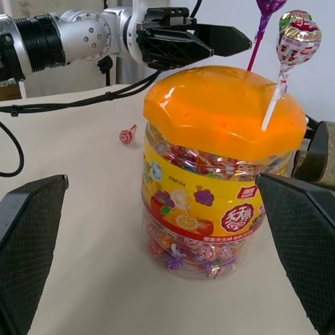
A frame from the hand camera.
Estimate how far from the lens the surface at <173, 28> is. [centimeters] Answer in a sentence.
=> The surface at <173, 28> sits 28.3 cm from the camera.
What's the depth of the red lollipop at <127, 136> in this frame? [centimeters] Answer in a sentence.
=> From the lens, the red lollipop at <127, 136> is about 52.6 cm away.
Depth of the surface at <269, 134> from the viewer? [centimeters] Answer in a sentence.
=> As far as I can tell, the surface at <269, 134> is 21.2 cm from the camera.
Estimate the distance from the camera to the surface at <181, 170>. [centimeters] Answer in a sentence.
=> From the lens, the surface at <181, 170> is about 23.8 cm away.
